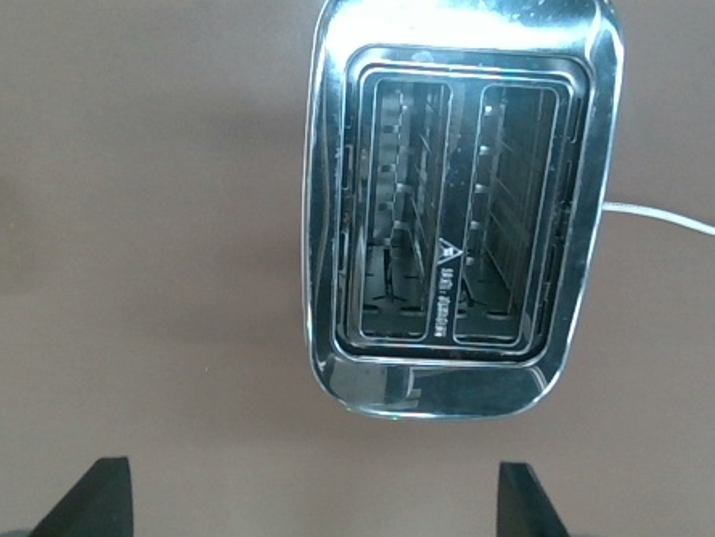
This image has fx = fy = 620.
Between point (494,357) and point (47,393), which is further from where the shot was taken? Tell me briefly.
My answer is point (47,393).
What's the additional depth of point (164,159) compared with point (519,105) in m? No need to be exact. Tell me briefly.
Depth difference is 0.18 meters.
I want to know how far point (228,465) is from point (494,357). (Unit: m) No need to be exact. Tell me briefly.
Somewhere around 0.35 meters.
